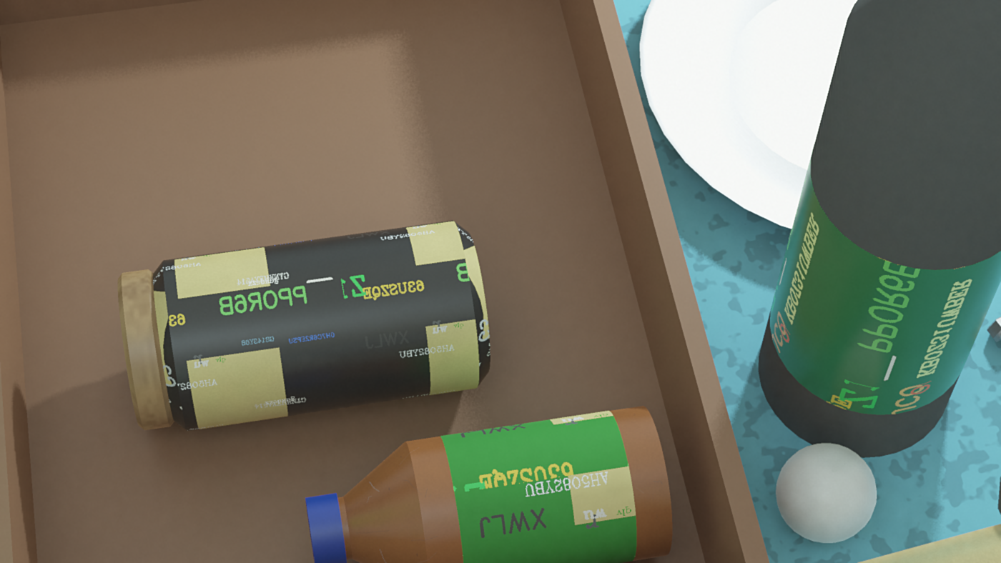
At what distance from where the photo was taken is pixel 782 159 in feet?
3.280

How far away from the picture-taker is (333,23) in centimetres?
104.0

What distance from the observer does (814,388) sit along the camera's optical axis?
885 millimetres

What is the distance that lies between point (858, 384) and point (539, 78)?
0.826 feet

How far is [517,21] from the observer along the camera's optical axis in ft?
3.426

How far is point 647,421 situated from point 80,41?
0.370 m

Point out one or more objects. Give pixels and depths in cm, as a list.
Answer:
- ball (826, 493): 86.3 cm

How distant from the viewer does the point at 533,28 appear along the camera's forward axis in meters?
1.042

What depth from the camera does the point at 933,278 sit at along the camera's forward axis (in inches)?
31.21

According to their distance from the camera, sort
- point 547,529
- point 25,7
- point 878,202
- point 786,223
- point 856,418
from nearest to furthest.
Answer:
point 878,202, point 547,529, point 856,418, point 786,223, point 25,7

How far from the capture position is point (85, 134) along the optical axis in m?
0.999

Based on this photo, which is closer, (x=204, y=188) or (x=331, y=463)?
(x=331, y=463)

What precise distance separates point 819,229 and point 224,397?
10.17 inches

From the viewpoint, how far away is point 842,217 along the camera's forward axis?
78.9 cm

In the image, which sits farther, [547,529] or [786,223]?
[786,223]

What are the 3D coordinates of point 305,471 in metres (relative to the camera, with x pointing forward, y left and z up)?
(0.904, 0.086, -0.084)

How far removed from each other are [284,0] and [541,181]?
0.170m

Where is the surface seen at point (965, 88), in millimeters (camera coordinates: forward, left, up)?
(711, -161, 67)
